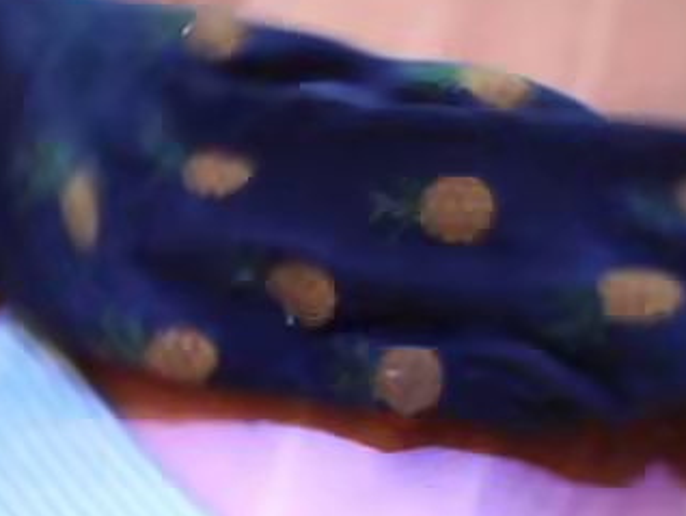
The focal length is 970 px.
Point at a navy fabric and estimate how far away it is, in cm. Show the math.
Location: (216, 199)
Edge pixels: (310, 395), (385, 58)
Size in pixels = √((385 - 310)² + (395 - 58)²) = 345 px
Physical size ≈ 8.3 cm
Depth = focal length × physical size / size in pixels = 970 × 8.3 / 345 = 23.3 cm
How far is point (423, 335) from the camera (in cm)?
20.8
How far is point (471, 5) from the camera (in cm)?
27.0
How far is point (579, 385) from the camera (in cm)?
20.0
